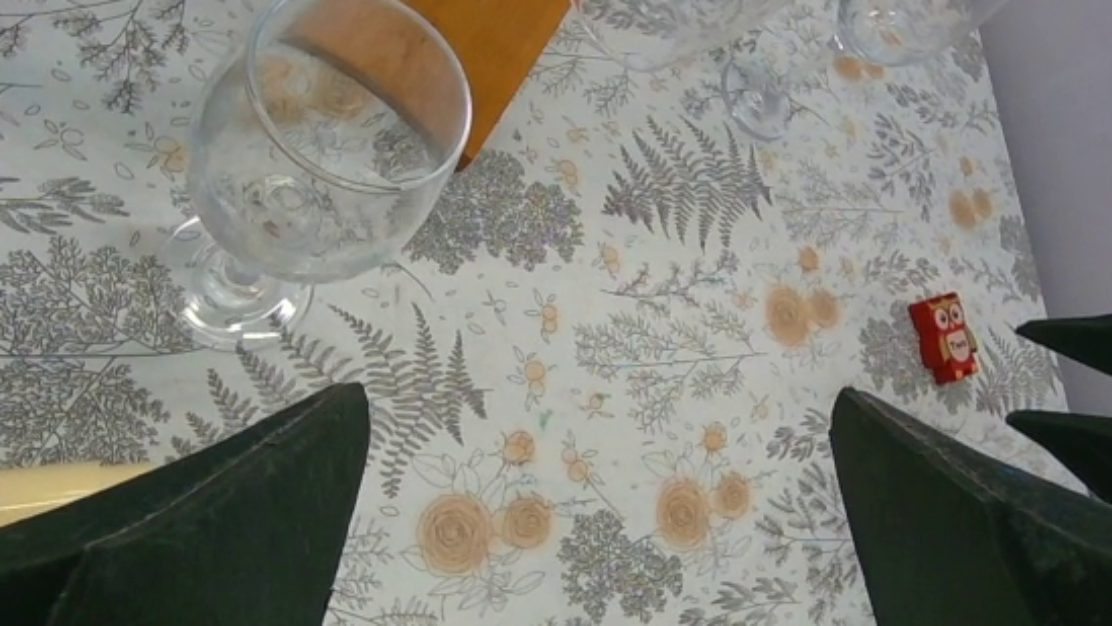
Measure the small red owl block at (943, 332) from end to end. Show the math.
Real size ≈ 6.7 cm
Endpoints: (934, 299), (957, 379)
Size in pixels = √((957 − 934)² + (379 − 299)²) = 83 px
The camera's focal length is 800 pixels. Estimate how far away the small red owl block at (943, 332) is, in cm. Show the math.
Depth = focal length × real size ÷ size in pixels = 800 × 6.7 ÷ 83 = 64.6 cm
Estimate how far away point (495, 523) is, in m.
0.412
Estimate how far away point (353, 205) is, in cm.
22.8
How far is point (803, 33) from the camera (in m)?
0.668
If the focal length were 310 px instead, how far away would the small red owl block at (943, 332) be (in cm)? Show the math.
Depth = focal length × real size ÷ size in pixels = 310 × 6.7 ÷ 83 = 25.0 cm
